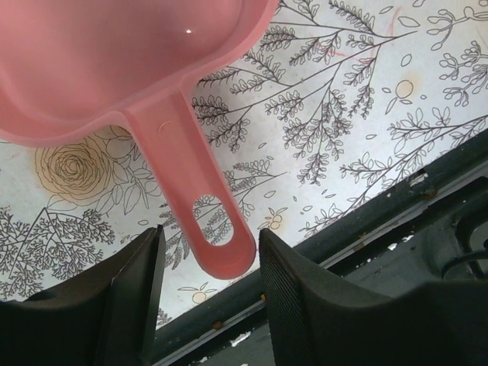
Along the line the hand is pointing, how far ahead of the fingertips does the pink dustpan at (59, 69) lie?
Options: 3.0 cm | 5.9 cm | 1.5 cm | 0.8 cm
5.9 cm
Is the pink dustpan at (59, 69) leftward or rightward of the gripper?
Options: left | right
left
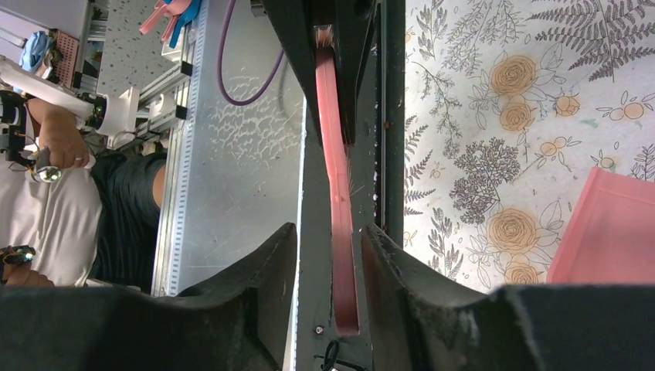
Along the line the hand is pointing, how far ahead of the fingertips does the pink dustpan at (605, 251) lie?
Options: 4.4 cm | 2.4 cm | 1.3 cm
4.4 cm
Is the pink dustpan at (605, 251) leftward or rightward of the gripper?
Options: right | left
right
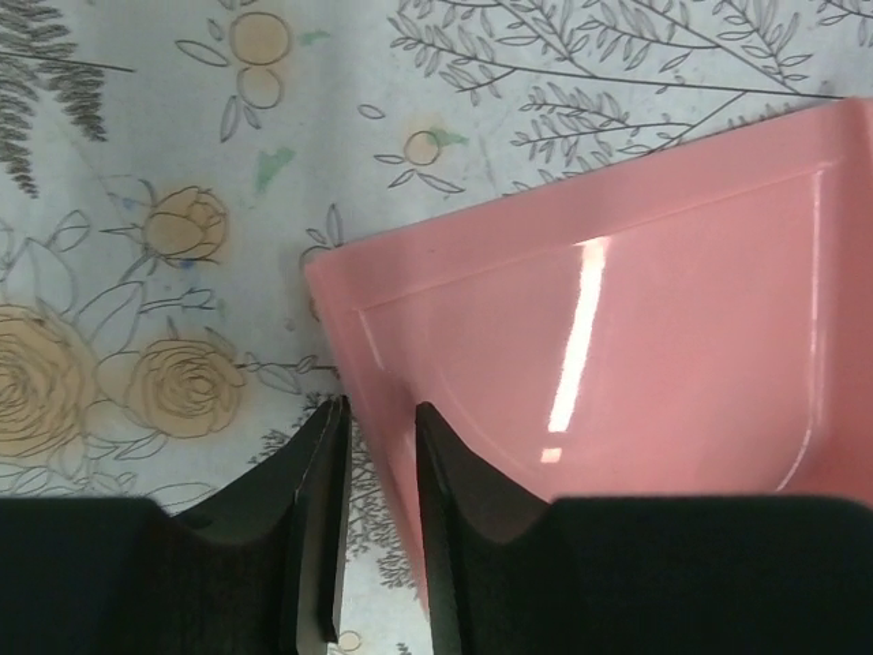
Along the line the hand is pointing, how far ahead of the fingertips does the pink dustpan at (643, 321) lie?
2.2 cm
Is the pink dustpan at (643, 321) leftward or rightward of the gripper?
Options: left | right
right
